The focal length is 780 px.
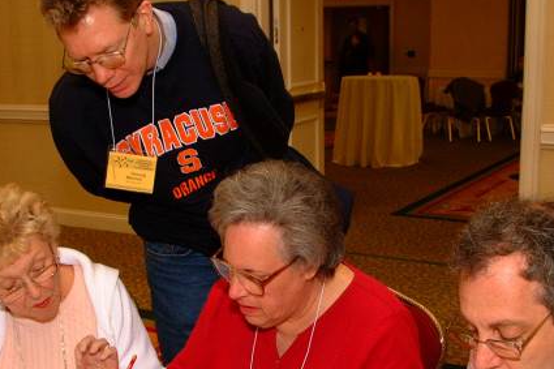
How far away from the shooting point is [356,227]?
586cm

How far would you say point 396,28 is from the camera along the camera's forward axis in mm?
13810

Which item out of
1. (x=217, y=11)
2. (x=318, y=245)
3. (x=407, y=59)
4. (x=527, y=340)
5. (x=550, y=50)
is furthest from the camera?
(x=407, y=59)

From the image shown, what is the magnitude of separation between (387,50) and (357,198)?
25.4 feet

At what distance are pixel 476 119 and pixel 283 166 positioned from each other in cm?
956

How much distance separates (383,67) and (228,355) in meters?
12.8

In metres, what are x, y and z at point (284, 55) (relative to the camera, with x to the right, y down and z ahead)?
(0.06, -0.92, 5.60)

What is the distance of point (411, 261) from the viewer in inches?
194

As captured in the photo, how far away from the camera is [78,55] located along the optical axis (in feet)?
5.96

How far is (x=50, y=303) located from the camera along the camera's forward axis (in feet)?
5.92

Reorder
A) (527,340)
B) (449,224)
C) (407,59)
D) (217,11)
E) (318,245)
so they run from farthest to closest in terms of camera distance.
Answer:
(407,59)
(449,224)
(217,11)
(318,245)
(527,340)

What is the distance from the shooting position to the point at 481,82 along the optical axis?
11.9 m

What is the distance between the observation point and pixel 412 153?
28.6 feet

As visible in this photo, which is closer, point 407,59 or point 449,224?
point 449,224

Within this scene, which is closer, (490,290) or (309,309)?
(490,290)

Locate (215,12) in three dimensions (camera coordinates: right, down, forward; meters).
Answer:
(-0.16, -0.46, 2.09)

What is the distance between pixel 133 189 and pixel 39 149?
436cm

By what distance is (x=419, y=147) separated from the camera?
8.86m

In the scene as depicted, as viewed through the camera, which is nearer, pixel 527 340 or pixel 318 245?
pixel 527 340

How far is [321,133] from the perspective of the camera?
20.8 ft

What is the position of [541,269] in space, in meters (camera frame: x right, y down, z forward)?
(0.39, 0.13, 1.15)

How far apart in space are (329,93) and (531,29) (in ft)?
36.8

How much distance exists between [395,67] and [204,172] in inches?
477
